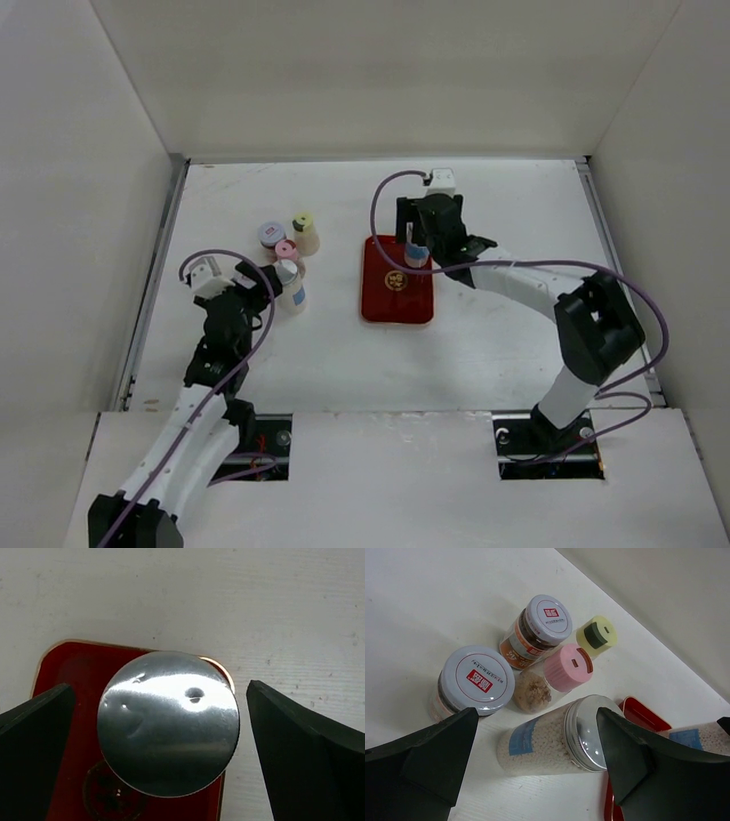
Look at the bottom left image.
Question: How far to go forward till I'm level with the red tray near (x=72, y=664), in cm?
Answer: 9.4 cm or so.

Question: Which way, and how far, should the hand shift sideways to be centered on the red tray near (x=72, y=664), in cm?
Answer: 8.3 cm to the left or so.

